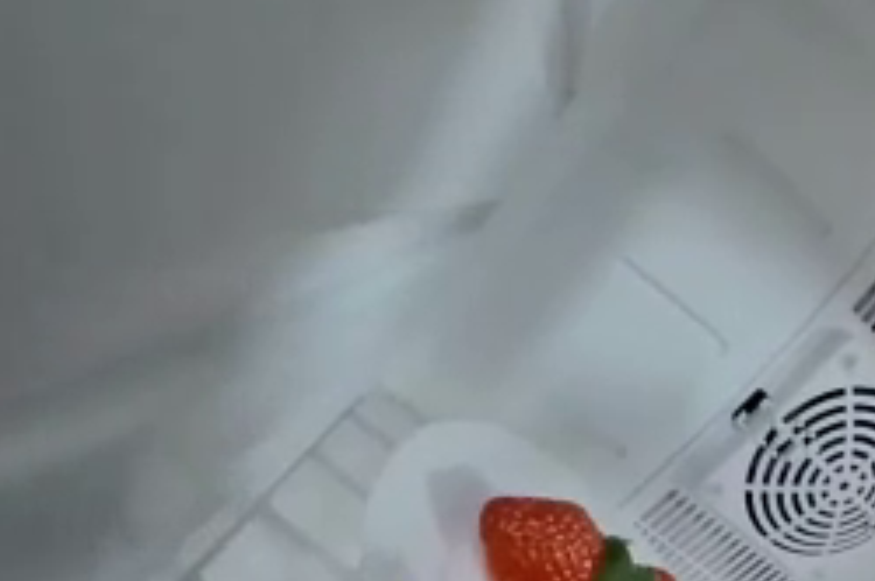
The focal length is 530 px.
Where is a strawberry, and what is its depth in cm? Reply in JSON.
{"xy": [544, 547], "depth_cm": 12.3}
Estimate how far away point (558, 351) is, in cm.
20.2
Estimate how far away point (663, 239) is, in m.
0.177
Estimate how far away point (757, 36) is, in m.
0.143
